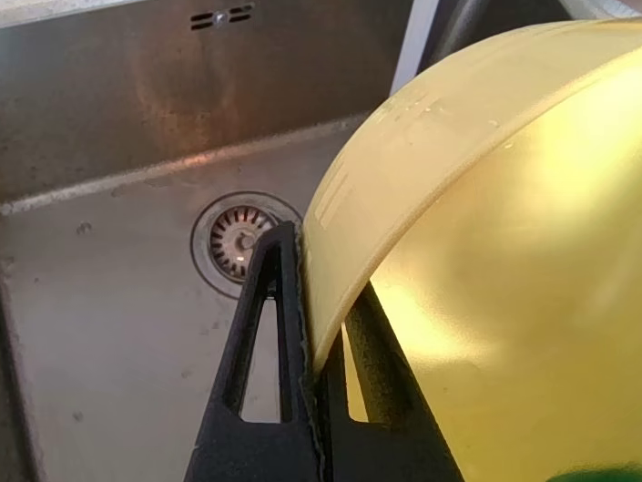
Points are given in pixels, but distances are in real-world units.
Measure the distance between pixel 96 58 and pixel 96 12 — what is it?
0.041 meters

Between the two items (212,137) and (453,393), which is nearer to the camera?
(453,393)

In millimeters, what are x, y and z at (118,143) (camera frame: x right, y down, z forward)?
(-181, -87, 517)

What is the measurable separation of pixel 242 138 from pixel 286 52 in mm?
107

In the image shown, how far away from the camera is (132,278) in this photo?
524mm

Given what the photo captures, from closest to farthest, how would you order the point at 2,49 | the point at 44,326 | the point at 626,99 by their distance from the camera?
the point at 626,99
the point at 2,49
the point at 44,326

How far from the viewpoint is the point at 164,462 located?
466 mm

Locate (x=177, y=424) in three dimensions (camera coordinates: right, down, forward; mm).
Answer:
(-121, 154, 481)

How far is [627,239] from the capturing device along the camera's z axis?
0.162m

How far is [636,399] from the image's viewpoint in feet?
0.508

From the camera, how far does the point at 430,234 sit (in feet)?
0.535

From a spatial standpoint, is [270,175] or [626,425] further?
[270,175]

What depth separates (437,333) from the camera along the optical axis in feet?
0.556

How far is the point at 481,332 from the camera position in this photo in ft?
0.561

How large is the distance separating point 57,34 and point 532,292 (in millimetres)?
368

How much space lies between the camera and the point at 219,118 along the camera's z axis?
0.550 metres

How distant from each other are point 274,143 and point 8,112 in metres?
0.259
